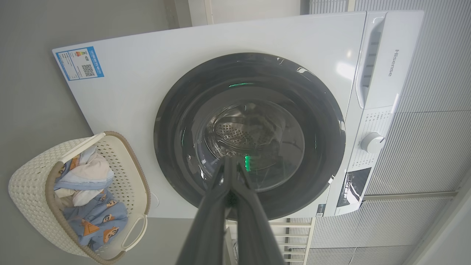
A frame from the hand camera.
open gripper how much for the round dial in cm? Just the number.
Answer: 5.3
What distance is there between the door and the round dial in cm? Just the number.
Answer: 50.5
What's the z-distance of the round dial from the camera in cm? Just the number.
Answer: 45.9
